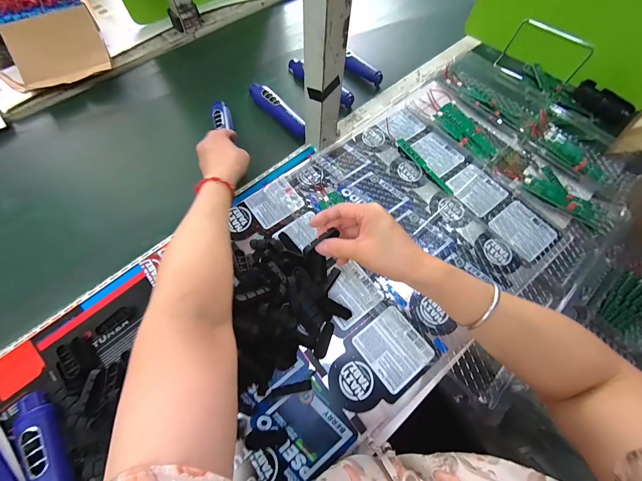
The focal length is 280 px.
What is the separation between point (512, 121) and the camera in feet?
1.781

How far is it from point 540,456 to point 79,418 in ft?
2.411

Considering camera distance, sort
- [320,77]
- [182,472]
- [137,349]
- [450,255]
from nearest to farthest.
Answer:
[182,472], [137,349], [320,77], [450,255]

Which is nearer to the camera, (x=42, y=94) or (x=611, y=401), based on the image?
(x=611, y=401)

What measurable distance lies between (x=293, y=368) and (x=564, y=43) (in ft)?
2.714

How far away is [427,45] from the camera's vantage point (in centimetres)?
69.7

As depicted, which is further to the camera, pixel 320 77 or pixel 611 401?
pixel 320 77

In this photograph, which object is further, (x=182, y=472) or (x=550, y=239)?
(x=550, y=239)

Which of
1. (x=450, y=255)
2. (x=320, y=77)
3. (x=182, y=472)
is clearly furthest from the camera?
(x=450, y=255)

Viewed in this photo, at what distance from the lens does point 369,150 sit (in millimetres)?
505

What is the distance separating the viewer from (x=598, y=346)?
0.864 ft

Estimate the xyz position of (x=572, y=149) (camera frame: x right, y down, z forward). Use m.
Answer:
(0.472, -0.170, 0.518)

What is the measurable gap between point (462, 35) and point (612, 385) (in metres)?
0.758

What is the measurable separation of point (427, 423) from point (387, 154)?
576mm

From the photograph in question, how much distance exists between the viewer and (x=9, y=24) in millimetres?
551

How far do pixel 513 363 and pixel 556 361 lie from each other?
0.038m

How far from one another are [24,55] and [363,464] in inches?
35.53

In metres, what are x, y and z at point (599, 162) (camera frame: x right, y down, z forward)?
(0.517, -0.145, 0.512)

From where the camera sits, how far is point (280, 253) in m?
0.393

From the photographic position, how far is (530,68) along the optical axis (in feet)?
2.006

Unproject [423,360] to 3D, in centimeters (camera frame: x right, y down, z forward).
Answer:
(13.4, 15.6, 35.9)

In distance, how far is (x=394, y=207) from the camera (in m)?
0.459

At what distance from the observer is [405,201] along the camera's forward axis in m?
0.464
